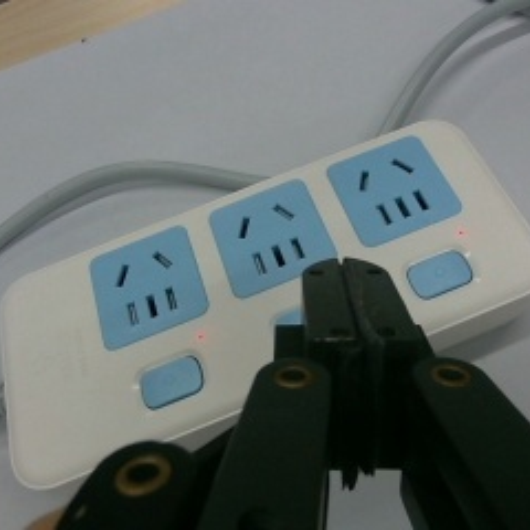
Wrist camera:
Looking at the gripper camera image, is the blue button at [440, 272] wider than 2.4 centimetres? No
State which way the power strip must move sideways for it to be horizontally centred in the photo. Right
Getting the power strip to the blue button means moving it which way on screen, right or left? Right
